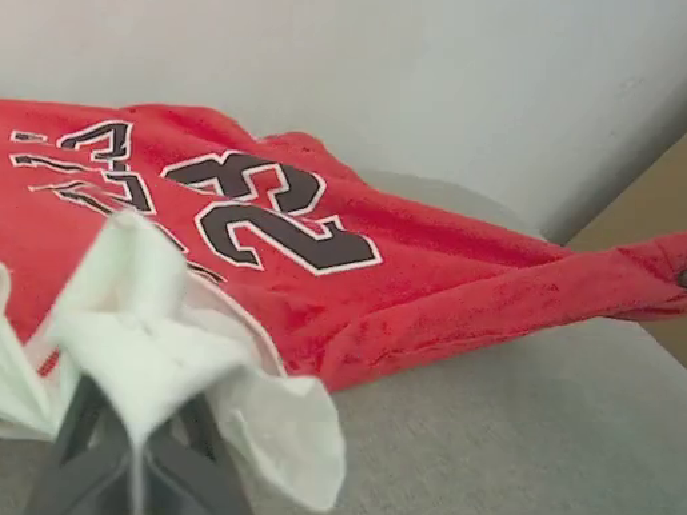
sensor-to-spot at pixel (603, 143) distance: 40.5 in
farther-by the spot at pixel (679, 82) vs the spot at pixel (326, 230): 25.8 in
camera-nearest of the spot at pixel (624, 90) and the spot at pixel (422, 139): The spot at pixel (422, 139)
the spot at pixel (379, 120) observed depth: 28.6 in
